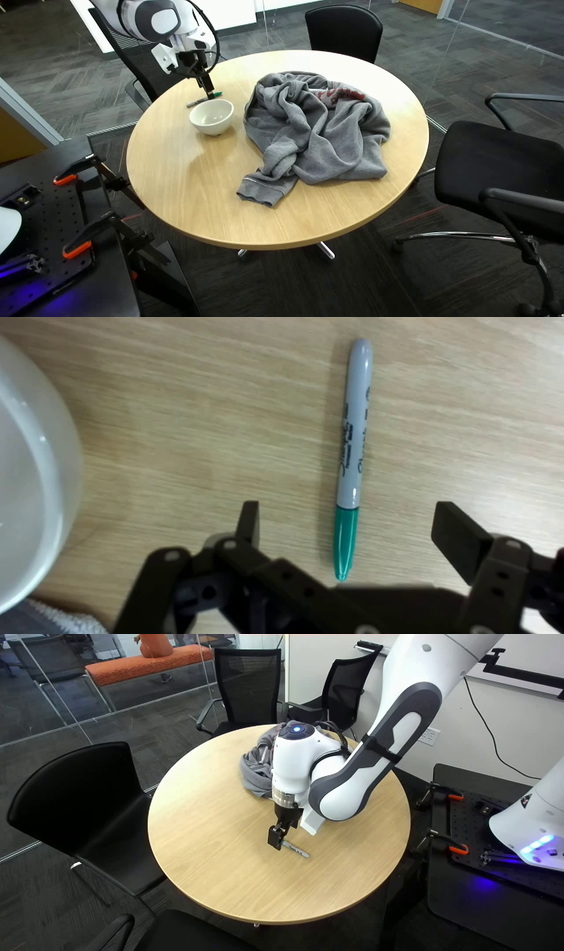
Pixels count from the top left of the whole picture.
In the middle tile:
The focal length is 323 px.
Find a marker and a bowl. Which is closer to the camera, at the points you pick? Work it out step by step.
Marker: at (354, 432), depth ≈ 15.6 cm
Bowl: at (65, 453), depth ≈ 10.9 cm
Compare the depths: 10.9 < 15.6
Answer: bowl
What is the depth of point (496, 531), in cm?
19.8
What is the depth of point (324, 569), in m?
0.198
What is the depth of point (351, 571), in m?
0.200
